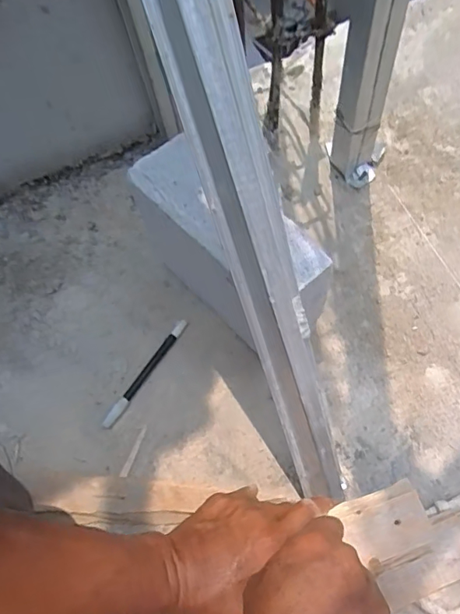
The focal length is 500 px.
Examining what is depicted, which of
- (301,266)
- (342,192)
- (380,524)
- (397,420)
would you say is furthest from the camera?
(342,192)

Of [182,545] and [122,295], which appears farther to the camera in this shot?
[122,295]

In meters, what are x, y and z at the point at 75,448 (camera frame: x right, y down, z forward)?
(-0.162, 0.156, 0.549)

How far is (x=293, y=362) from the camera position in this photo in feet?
1.245

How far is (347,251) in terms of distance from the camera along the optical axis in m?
0.624

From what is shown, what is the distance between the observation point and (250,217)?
1.073 feet

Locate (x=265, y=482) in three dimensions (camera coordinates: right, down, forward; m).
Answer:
(0.038, 0.188, 0.508)

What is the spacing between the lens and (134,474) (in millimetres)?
526

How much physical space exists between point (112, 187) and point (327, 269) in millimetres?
367

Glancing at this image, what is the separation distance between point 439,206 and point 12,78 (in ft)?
1.637

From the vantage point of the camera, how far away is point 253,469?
1.693 feet

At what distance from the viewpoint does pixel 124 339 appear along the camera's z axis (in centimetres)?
60.4

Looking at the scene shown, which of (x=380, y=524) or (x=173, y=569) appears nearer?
(x=173, y=569)

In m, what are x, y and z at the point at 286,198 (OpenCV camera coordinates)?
(0.077, -0.131, 0.663)

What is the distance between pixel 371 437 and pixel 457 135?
0.438 m

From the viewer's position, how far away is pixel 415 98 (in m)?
0.721

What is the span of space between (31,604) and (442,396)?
1.438ft

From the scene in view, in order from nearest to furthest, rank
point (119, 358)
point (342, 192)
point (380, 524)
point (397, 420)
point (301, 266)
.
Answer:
point (380, 524) → point (301, 266) → point (397, 420) → point (119, 358) → point (342, 192)

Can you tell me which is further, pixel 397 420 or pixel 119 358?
pixel 119 358

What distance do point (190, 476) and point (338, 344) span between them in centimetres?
22.3

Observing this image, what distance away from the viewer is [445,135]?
0.689 m

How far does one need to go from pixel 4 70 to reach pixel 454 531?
645 mm

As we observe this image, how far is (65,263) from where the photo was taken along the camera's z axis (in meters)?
0.666
